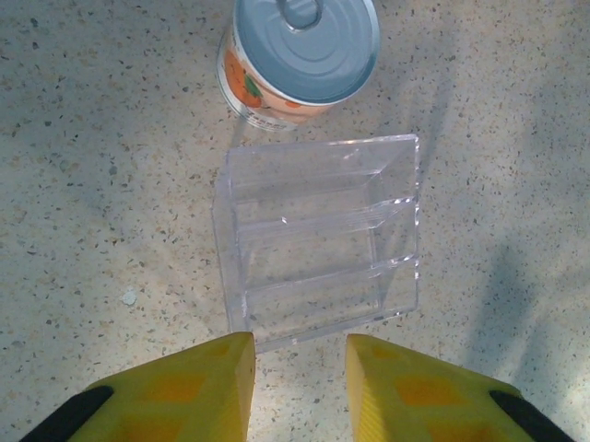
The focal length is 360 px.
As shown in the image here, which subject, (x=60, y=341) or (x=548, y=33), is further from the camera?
(x=548, y=33)

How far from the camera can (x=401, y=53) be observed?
0.853 feet

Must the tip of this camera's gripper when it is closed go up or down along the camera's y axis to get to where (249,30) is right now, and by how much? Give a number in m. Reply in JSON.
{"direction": "up", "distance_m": 0.120}

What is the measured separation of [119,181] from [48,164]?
0.115 feet

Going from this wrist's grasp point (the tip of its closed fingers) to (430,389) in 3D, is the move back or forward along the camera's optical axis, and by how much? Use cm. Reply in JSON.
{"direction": "back", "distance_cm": 2.4}

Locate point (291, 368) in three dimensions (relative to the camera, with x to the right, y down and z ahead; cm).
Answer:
(-0.2, 9.6, 23.3)

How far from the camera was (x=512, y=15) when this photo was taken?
0.297m

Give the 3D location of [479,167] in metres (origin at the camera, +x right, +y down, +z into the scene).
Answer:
(0.148, -0.043, 0.285)

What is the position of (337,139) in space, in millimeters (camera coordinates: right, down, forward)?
(29, -55, 243)

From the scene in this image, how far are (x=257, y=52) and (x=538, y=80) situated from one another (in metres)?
0.274

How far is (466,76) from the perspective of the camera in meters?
0.280

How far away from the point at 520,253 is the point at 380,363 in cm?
28.6

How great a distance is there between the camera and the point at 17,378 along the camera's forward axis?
0.599ft

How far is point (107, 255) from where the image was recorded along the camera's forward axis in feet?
0.644

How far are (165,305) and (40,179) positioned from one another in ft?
0.309

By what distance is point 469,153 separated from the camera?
282 millimetres

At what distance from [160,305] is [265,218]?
3.13 inches

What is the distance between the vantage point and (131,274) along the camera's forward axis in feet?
0.658

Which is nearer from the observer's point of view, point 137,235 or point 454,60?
point 137,235

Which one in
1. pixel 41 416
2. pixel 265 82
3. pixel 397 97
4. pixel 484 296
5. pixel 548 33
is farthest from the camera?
pixel 548 33

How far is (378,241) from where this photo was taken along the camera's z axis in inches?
9.98

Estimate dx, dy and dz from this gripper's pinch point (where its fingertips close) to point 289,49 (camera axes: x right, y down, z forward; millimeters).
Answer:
(-4, -115, 75)

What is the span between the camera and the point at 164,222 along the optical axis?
206 mm

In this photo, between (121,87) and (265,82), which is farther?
(121,87)

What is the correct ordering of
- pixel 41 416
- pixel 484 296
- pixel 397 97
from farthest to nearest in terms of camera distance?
pixel 484 296 → pixel 397 97 → pixel 41 416

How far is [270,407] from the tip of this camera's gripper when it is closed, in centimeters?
16.0

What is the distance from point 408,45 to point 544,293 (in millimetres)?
239
